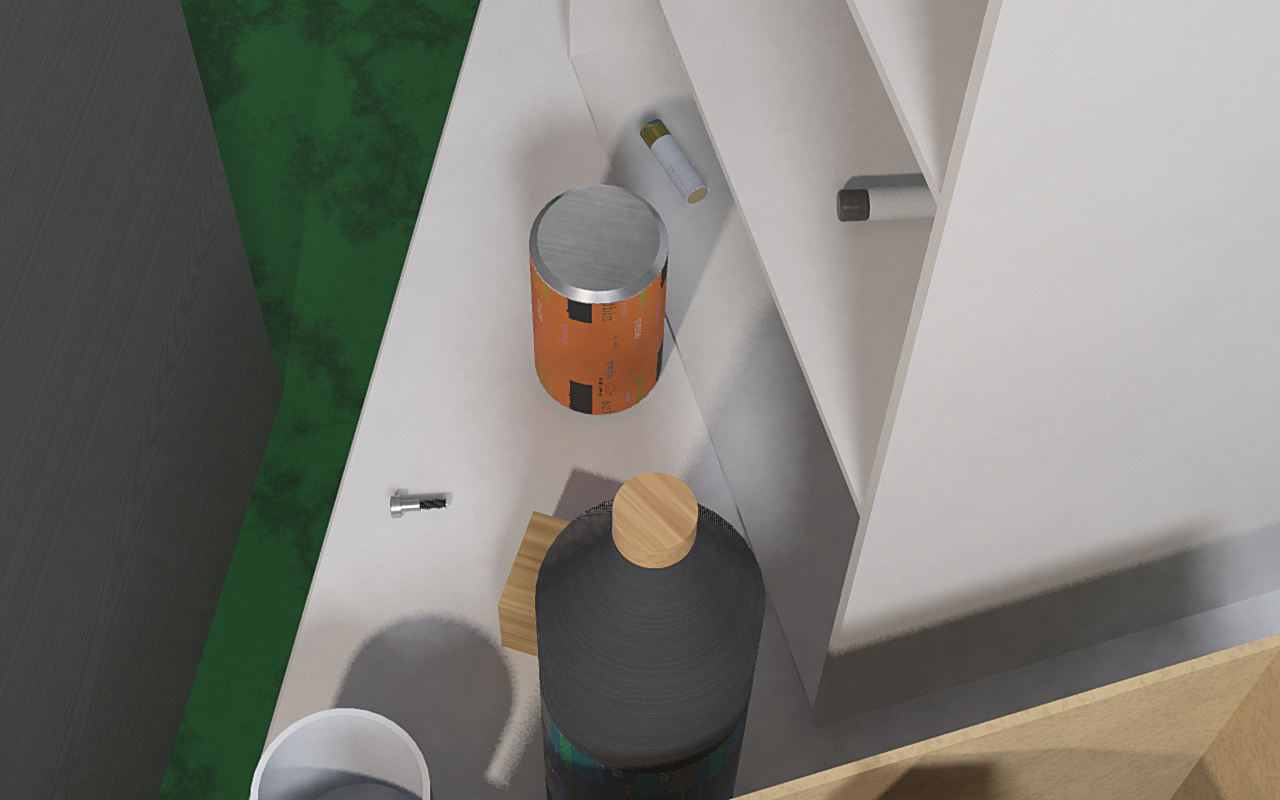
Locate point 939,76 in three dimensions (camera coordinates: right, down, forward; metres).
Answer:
(0.093, -0.100, 0.700)

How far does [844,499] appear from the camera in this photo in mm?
1130

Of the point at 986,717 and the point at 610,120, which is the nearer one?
the point at 986,717

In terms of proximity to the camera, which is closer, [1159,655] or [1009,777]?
[1009,777]

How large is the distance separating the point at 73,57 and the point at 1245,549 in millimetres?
810

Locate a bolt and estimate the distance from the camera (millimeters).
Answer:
[413, 505], 1123 millimeters

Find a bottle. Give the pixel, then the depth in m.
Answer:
(647, 648), 0.823 m

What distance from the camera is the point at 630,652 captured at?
82.5 centimetres

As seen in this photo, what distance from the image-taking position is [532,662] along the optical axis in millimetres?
1094

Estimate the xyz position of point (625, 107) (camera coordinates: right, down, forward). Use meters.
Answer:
(-0.008, -0.160, 1.239)

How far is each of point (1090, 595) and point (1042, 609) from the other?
2.4cm

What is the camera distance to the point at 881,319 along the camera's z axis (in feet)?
3.015

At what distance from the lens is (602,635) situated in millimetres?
826

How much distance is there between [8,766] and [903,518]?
0.906 metres

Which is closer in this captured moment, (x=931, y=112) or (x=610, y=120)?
(x=931, y=112)

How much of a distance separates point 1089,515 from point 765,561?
215 millimetres

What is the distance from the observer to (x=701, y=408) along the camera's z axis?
1.153 metres

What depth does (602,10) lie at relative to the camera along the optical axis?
122.7 cm

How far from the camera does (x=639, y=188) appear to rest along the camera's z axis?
3.984 ft
